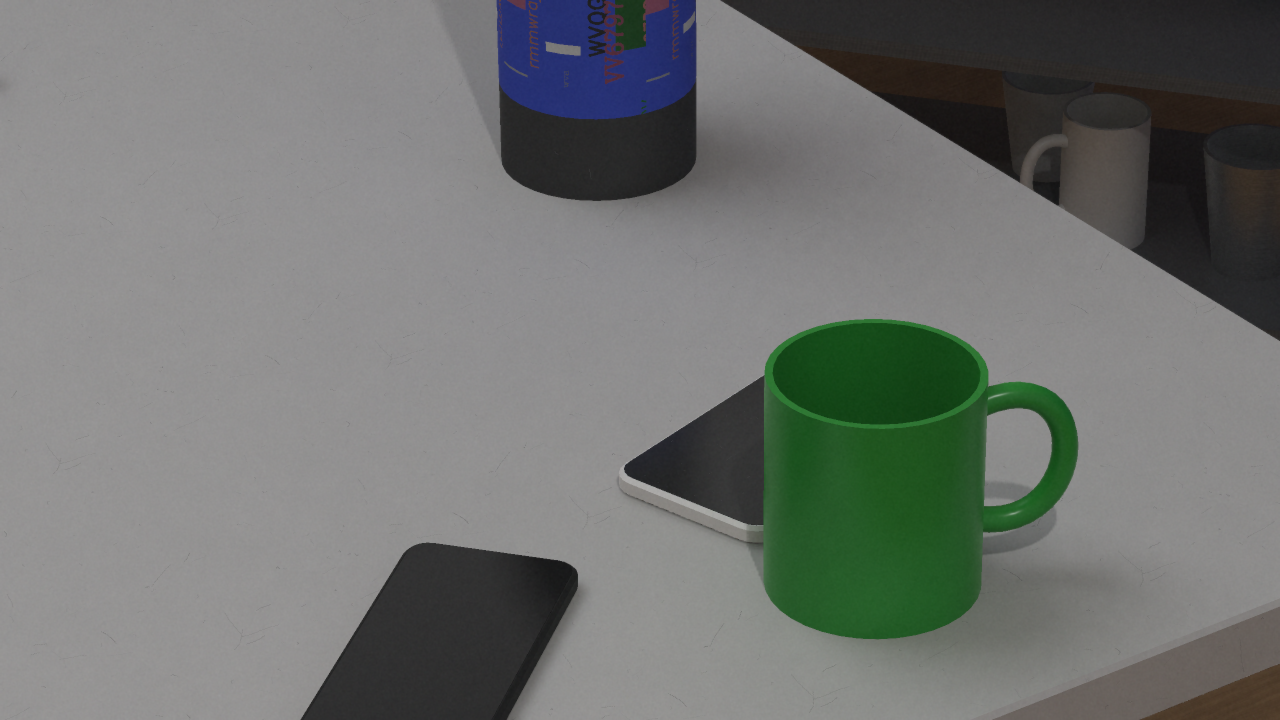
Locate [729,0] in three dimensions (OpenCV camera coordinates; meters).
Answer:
(0.069, -0.278, 3.229)

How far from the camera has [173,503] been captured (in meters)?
1.623

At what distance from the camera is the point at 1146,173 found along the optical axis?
327.6cm

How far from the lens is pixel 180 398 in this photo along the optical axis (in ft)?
5.561

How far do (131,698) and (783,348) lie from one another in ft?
0.886

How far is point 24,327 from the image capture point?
1.749 meters

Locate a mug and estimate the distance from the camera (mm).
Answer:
(888, 489), 1503 mm

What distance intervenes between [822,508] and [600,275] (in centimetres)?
29.7

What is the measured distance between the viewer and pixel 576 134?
1830 mm

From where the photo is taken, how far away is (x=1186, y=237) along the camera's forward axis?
331.0 centimetres

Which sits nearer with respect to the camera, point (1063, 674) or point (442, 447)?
point (1063, 674)

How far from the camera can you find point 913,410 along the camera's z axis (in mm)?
1573

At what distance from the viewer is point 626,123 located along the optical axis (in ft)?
6.001

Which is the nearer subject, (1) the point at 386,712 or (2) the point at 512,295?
(1) the point at 386,712

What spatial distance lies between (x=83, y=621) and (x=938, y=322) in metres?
0.400

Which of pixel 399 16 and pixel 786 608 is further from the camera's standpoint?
pixel 399 16

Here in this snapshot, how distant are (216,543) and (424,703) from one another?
0.150m

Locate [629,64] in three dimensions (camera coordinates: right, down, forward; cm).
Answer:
(-0.5, -12.8, 181.5)
